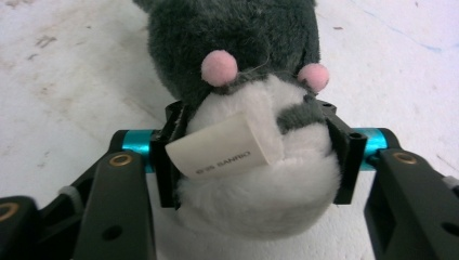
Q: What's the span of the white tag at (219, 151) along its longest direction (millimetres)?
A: 25 millimetres
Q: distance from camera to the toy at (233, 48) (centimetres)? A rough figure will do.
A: 8 centimetres
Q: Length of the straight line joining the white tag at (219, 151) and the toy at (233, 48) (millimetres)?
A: 33 millimetres
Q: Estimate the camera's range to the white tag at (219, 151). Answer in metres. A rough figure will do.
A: 0.07 metres
